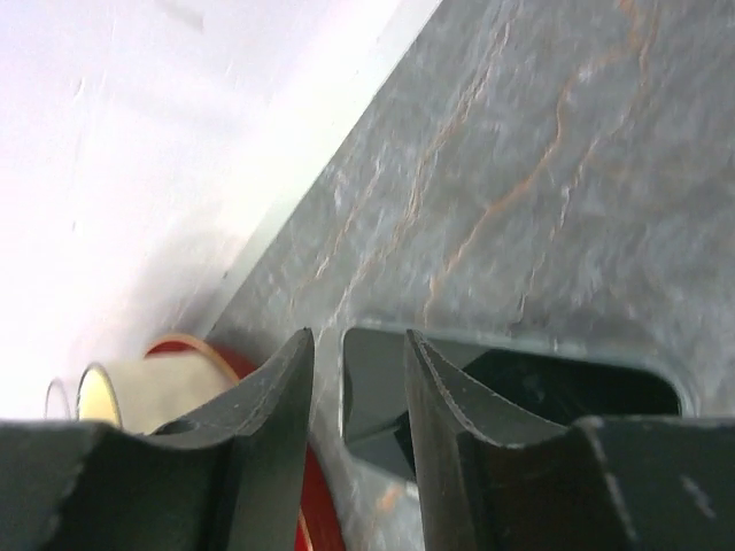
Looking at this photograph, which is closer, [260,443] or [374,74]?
[260,443]

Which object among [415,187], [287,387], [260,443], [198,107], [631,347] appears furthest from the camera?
[198,107]

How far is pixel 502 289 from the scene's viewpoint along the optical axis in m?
0.180

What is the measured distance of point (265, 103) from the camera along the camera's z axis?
0.811ft

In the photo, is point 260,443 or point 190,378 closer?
point 260,443

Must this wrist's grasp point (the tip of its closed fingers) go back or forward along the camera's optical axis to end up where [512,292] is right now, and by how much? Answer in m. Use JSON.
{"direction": "forward", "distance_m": 0.027}

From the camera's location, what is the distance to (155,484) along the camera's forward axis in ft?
0.144

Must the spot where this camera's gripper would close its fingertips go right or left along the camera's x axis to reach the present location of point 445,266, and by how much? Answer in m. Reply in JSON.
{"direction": "right", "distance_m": 0.037}

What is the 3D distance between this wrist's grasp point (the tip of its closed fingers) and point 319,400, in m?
0.125

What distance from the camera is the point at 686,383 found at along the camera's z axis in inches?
5.40

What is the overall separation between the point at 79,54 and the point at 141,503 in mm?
210

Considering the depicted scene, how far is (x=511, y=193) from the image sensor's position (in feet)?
0.577

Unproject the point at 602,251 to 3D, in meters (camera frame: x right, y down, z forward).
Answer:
(0.081, -0.009, 0.153)

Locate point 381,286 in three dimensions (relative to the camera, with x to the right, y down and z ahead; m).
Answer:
(0.008, 0.005, 0.224)

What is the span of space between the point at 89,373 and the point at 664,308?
29.5cm

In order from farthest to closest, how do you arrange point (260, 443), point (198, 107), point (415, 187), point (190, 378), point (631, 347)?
point (190, 378)
point (198, 107)
point (415, 187)
point (631, 347)
point (260, 443)

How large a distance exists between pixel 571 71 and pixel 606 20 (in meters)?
0.018

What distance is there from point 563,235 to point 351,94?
0.452 feet

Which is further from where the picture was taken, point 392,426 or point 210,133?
point 210,133

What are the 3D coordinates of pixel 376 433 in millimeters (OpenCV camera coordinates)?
(5, 78, 224)

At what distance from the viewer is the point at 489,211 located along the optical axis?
0.182 m

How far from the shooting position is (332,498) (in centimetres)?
25.4

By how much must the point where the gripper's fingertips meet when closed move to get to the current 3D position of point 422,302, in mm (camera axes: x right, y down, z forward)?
(28, -9, 58)

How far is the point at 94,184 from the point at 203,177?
0.192ft

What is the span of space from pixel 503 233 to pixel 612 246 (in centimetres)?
4.0

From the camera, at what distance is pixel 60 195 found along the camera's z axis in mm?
239

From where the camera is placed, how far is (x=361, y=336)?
0.232 m
